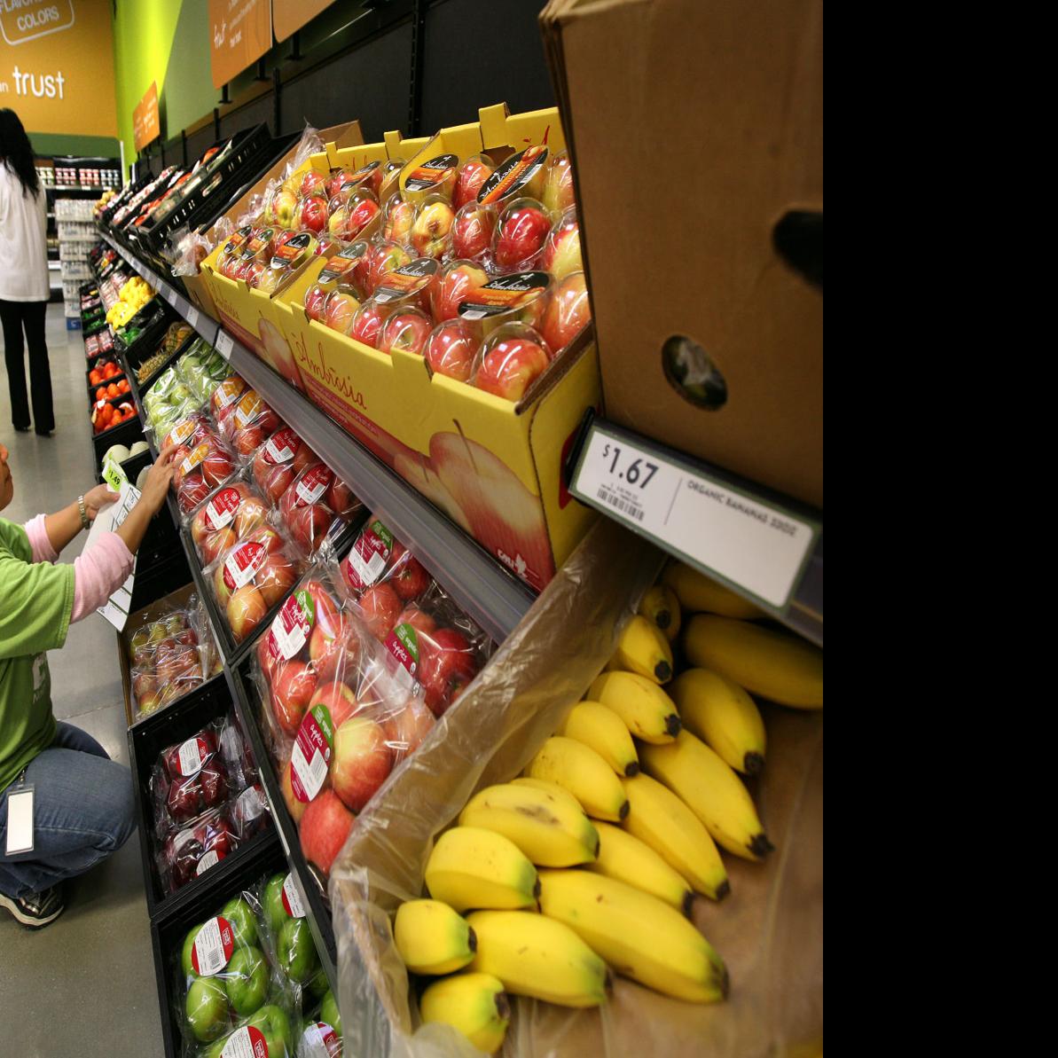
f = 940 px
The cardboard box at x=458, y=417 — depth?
Relative to the camera, the cardboard box at x=458, y=417 sits at a depth of 0.709 metres.

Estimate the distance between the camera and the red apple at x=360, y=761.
In this image, the depth of the red apple at x=360, y=761 is roughly 0.825 metres.

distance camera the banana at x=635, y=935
The camera's distance to the banana at x=635, y=935 comes out to 0.573 metres.

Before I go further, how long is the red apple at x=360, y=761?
Taking its longest dimension, the red apple at x=360, y=761 measures about 0.083 metres.

